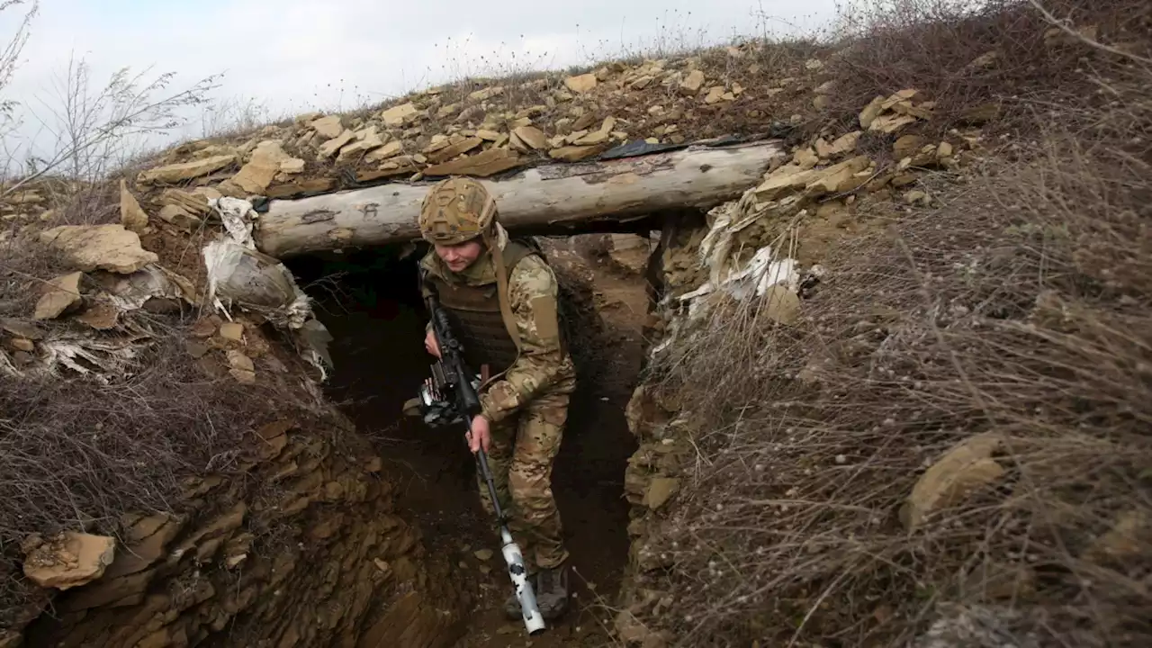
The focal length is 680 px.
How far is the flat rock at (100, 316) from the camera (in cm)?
348.8
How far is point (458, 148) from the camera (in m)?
4.80
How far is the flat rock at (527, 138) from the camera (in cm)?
470.7
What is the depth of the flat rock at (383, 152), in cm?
494.1
